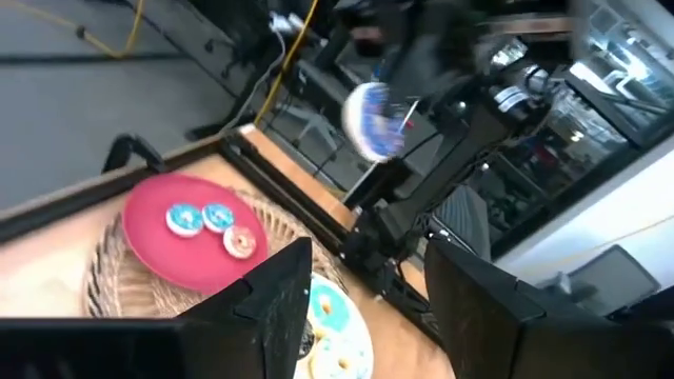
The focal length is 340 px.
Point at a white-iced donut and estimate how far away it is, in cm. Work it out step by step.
Position in the image: (239, 242)
Endpoints: (223, 242), (255, 242)
Size in the image = 255 - 223 = 32 px
Real size ~ 4.6 cm
Distance from the camera = focal length * real size / size in the image = 340 * 4.6 / 32 = 48.9 cm
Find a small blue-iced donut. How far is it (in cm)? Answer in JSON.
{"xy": [183, 215], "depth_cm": 46.2}
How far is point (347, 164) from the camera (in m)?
2.62
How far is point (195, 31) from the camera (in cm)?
279.7
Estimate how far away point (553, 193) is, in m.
3.16
